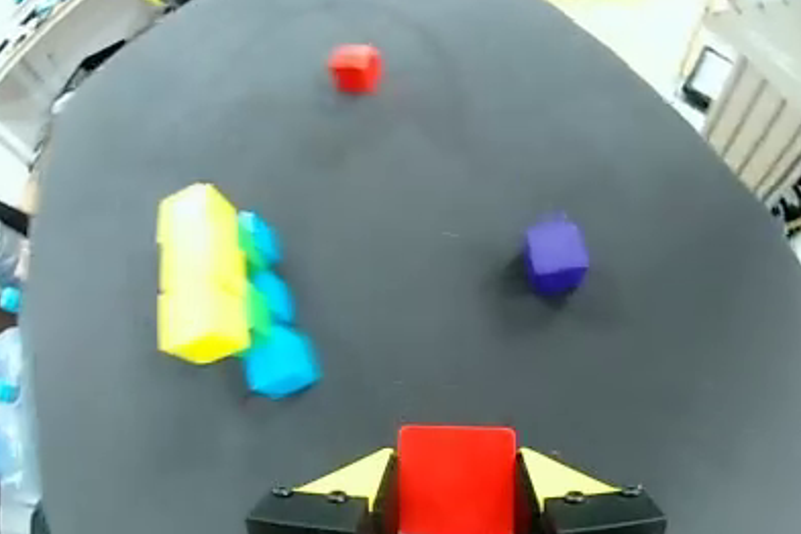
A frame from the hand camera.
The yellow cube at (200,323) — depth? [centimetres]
Approx. 17.2 centimeters

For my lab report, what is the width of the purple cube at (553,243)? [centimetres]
Approx. 3.4 centimeters

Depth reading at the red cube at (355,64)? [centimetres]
Approx. 30.7 centimeters

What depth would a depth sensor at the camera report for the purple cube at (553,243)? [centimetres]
Approx. 23.2 centimeters

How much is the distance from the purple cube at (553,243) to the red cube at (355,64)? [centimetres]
Approx. 22.1 centimeters

